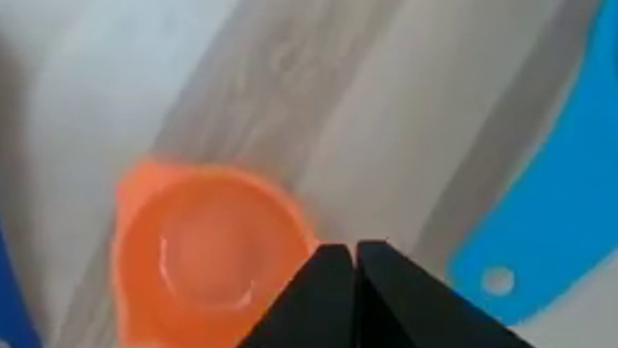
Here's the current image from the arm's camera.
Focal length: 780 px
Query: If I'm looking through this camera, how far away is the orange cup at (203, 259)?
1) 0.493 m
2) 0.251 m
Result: 2)
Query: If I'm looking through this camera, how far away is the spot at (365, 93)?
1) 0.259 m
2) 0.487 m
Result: 1)
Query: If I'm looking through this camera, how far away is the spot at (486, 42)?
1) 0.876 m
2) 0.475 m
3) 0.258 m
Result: 3)
